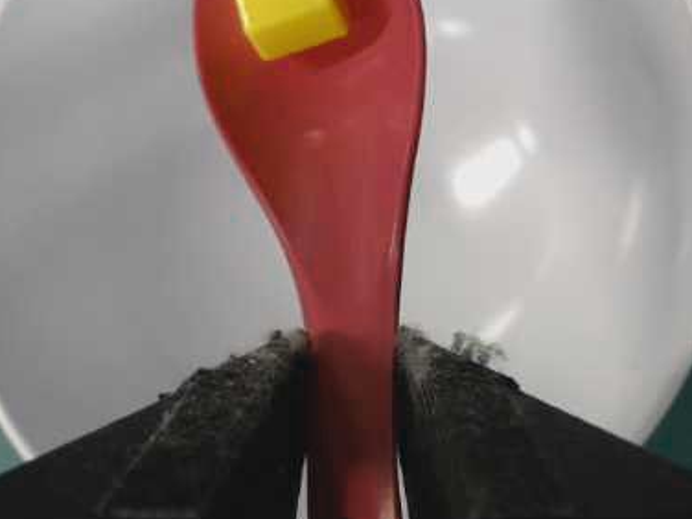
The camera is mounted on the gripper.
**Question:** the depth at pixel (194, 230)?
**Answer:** That's 28.2 centimetres.

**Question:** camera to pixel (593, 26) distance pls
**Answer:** It's roughly 24.1 centimetres from the lens.

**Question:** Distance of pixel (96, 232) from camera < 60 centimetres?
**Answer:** Yes

